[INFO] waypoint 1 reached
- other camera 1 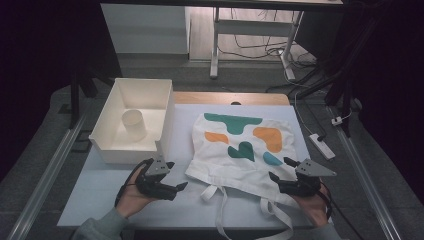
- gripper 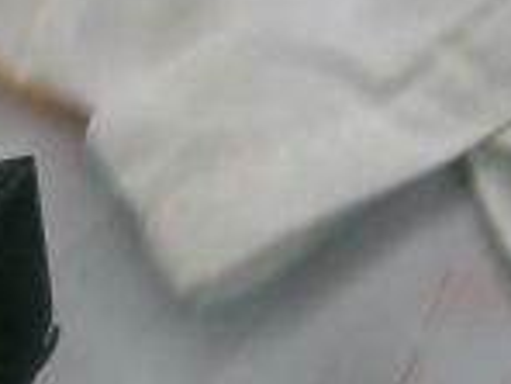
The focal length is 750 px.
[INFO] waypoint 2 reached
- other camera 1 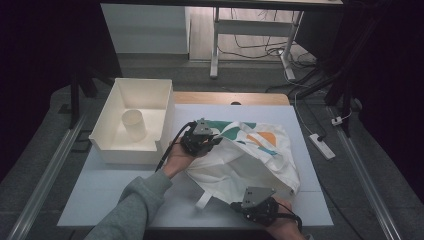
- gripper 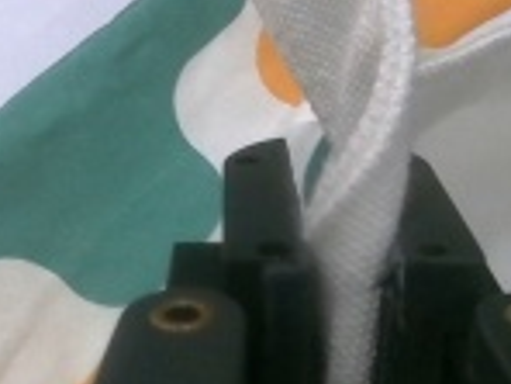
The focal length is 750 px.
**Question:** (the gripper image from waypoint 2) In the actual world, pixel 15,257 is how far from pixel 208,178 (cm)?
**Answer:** 6.9

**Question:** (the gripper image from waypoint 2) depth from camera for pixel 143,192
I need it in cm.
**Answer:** 25.8

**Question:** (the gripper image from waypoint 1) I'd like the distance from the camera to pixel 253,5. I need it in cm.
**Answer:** 22.2

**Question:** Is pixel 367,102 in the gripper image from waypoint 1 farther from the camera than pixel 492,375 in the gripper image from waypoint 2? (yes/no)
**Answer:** yes

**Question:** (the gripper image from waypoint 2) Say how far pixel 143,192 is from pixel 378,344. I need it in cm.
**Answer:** 17.9

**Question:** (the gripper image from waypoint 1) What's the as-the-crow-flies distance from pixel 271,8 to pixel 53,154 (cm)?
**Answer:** 7.6

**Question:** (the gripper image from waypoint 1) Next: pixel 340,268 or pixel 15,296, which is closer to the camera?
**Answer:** pixel 15,296

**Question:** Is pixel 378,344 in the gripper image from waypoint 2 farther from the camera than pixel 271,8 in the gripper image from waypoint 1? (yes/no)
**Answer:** no

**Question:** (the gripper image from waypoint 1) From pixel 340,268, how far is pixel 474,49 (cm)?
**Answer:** 6.8

